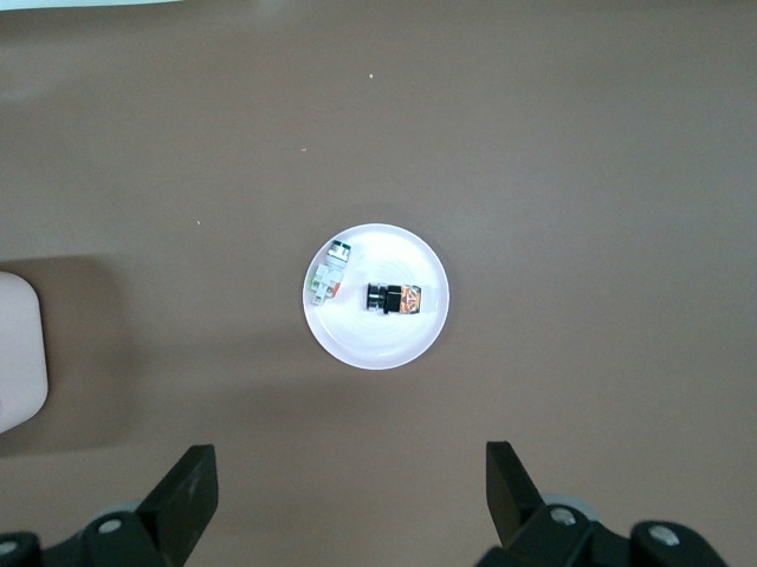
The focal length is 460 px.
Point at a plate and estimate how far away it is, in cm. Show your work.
Position in the image: (367, 339)
Endpoints: (376, 223), (376, 369)
Span in the image = 369 - 223 = 146 px
True span ≈ 18.5 cm
Distance = focal length · true span / span in the image = 460 · 18.5 / 146 = 58.3 cm
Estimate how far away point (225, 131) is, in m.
0.59
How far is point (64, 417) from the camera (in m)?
0.60
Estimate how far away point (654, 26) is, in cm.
58.2
